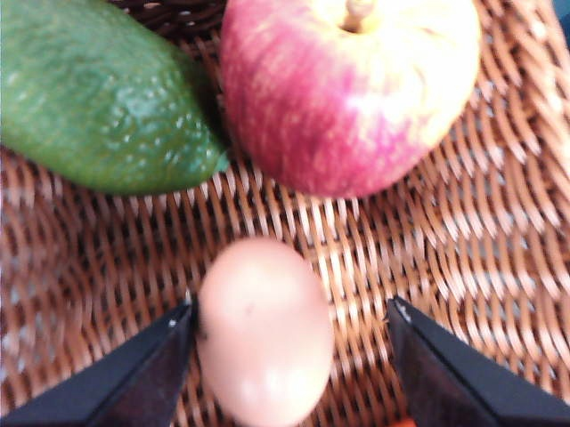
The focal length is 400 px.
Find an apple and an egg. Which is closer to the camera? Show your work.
Apple: pixel (343, 89), depth ~ 9.0 cm
Egg: pixel (265, 342), depth ~ 11.7 cm
Depths: 9.0 < 11.7
Closer: apple
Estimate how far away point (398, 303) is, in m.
0.119
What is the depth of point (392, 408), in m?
0.161
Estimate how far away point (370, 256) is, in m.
0.162
